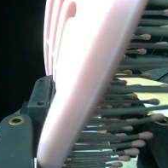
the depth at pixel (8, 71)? Its depth is about 107.9 centimeters.
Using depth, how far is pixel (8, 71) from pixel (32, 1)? Around 43.7 centimeters.
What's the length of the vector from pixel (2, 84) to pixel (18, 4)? Around 47.2 centimeters, point to point.
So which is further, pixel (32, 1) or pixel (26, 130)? Pixel (32, 1), I'd say.
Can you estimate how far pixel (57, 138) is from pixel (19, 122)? About 2.2 centimeters.
